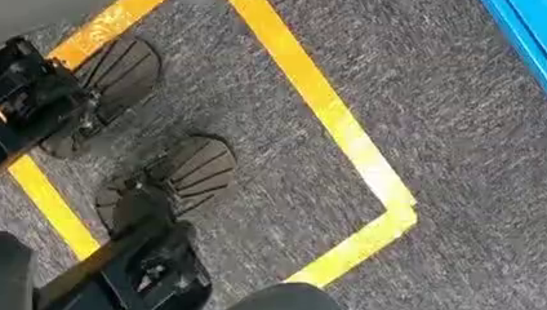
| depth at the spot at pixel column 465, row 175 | 79.9 cm |
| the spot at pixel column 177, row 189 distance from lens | 84.5 cm |
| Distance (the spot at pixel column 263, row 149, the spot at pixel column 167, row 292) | 39.8 cm |
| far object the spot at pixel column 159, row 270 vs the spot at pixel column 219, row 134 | the spot at pixel column 219, row 134 |
